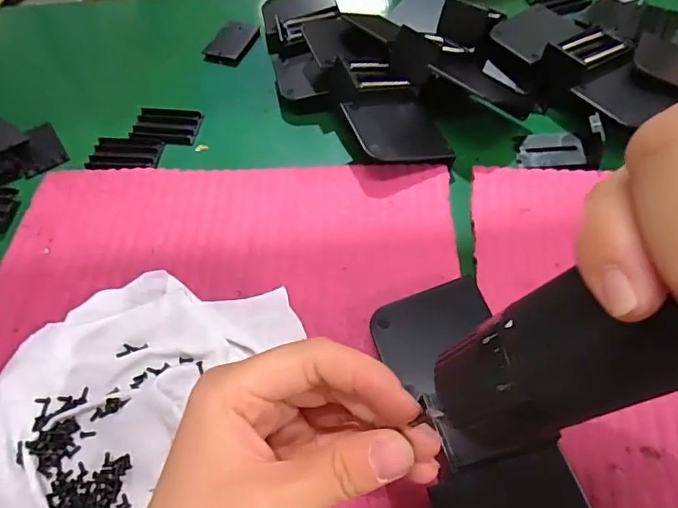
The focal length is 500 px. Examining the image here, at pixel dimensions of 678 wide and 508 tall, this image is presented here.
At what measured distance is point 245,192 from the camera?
0.375 meters

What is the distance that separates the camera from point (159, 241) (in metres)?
0.351

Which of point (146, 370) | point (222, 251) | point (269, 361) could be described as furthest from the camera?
point (222, 251)

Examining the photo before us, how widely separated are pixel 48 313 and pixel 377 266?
0.213 meters

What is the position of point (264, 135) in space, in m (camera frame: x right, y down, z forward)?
(-0.062, -0.098, 0.415)

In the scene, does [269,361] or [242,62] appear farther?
[242,62]

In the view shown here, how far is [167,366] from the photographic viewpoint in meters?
0.299

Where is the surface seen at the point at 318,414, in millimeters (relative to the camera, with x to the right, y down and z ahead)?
(-9, 69, 216)

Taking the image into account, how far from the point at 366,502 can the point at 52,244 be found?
0.881ft

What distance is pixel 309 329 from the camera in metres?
0.311

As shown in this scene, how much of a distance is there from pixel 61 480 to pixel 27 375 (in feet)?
0.209

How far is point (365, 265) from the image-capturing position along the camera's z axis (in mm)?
335

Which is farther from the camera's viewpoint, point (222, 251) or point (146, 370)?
point (222, 251)

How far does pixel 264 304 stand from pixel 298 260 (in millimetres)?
39

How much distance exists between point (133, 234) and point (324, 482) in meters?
0.245

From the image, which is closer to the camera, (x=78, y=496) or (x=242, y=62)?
(x=78, y=496)

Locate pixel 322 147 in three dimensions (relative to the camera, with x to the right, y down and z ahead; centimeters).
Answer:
(-1.3, -8.5, 40.3)

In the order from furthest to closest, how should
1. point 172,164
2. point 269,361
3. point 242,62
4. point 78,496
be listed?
point 242,62 > point 172,164 > point 78,496 > point 269,361

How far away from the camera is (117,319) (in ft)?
1.020

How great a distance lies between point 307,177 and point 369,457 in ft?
0.794

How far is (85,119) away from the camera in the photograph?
1.414 ft

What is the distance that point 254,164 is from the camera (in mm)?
396

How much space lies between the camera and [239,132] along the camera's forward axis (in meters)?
0.418
